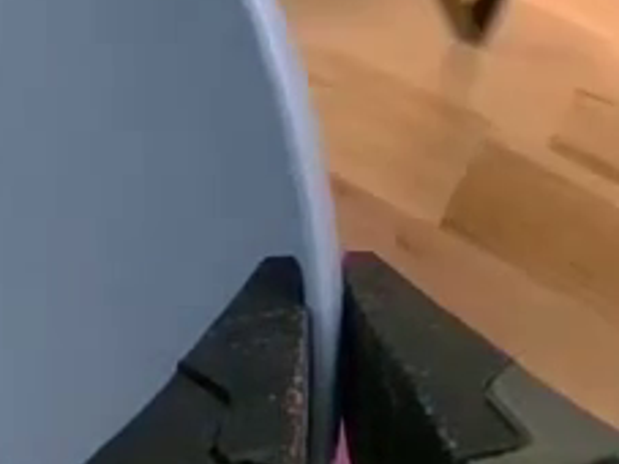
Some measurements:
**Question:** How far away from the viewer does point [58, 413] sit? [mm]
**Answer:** 151

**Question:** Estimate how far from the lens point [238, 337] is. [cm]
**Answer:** 8.2

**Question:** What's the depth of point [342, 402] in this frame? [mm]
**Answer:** 97

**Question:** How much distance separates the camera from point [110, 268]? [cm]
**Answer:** 13.8

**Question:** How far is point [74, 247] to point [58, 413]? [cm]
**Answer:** 3.0

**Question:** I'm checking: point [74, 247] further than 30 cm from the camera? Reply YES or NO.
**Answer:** NO

